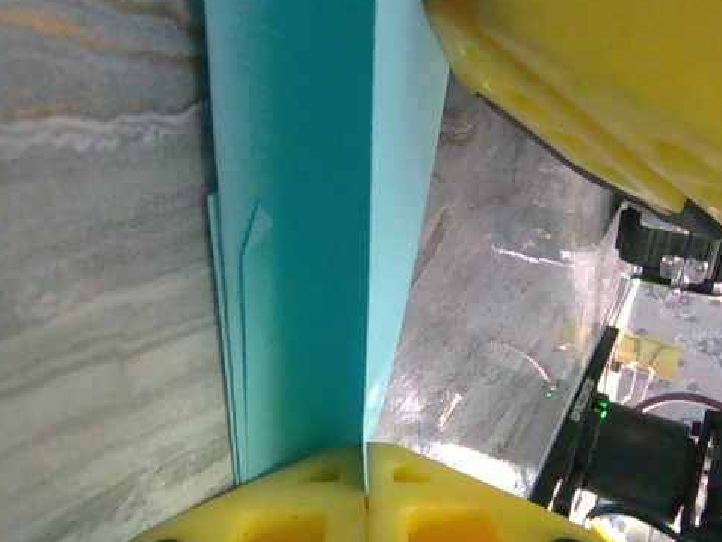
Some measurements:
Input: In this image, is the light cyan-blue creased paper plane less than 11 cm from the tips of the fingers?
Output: yes
